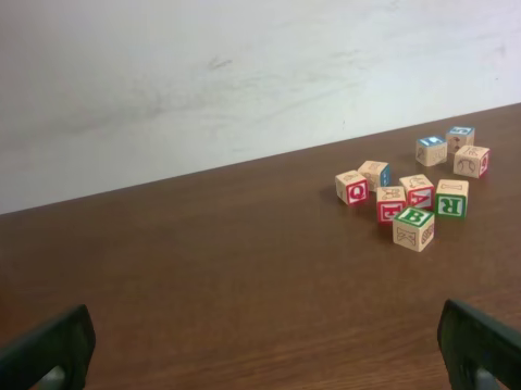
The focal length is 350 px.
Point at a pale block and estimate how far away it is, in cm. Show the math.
Position in the image: (413, 222)
Edges: (392, 224), (433, 233)
Apparent span = sqrt((433 - 392)^2 + (233 - 224)^2) = 42 px
True span: about 4.0 cm
Distance = focal length * true span / apparent span = 350 * 4.0 / 42 = 33.3 cm
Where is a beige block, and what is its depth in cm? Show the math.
Position in the image: (471, 158)
Edges: (455, 158), (487, 163)
Apparent span = sqrt((487 - 455)^2 + (163 - 158)^2) = 32 px
True span: about 3.8 cm
Distance = focal length * true span / apparent span = 350 * 3.8 / 32 = 41.6 cm
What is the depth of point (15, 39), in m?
0.508
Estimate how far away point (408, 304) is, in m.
0.299
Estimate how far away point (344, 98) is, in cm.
58.5
